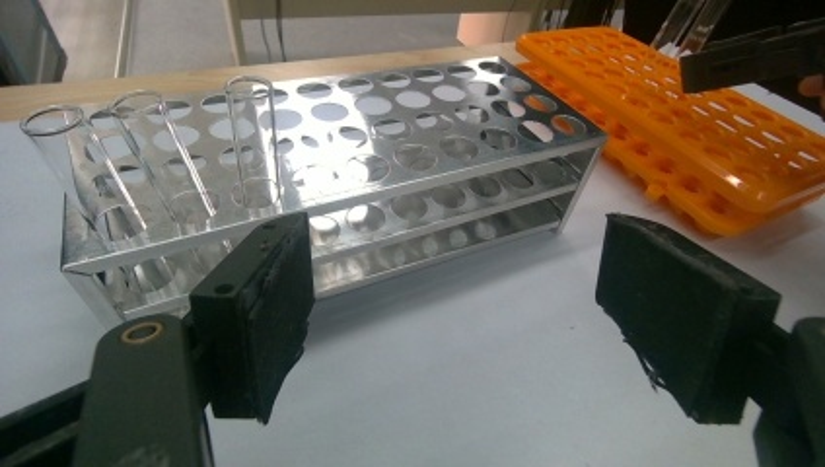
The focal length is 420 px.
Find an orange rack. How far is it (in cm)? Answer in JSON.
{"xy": [720, 156], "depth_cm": 27.4}
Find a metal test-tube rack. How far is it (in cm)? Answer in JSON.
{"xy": [436, 154], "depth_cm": 19.4}
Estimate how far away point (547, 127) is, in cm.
22.1
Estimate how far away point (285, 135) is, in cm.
19.2
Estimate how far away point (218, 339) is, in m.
0.07
